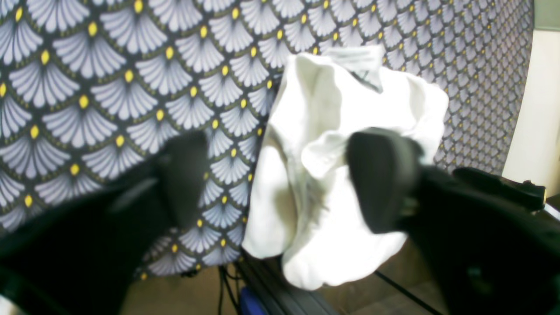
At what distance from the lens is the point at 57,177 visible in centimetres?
13.5

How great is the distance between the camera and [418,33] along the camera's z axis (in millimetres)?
281

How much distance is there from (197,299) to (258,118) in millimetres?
1075

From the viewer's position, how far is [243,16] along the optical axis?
0.172m

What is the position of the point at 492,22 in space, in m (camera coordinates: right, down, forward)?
(0.332, -0.219, 0.373)

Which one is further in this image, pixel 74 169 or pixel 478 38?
pixel 478 38

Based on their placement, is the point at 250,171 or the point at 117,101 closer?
the point at 117,101

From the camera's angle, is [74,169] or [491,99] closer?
[74,169]

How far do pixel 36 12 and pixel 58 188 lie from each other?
0.307ft

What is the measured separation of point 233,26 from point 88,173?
13.6 centimetres

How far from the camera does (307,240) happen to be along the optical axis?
0.611 feet

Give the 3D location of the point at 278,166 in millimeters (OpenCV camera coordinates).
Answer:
(-5, 5, 192)

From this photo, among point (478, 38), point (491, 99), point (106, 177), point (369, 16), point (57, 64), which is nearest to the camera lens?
point (57, 64)

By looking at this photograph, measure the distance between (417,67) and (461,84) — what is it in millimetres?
126

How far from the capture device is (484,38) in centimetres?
36.8

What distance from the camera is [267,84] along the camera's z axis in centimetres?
19.6

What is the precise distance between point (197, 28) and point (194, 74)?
3.0 cm

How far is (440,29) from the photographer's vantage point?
11.91 inches

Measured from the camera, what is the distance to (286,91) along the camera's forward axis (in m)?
0.178

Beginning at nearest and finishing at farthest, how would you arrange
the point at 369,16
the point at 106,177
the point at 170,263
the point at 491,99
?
the point at 106,177, the point at 170,263, the point at 369,16, the point at 491,99

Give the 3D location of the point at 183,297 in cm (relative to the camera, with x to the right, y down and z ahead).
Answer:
(-41.5, 56.2, 96.6)

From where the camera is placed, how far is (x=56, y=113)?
0.129m

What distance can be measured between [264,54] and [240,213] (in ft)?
0.434
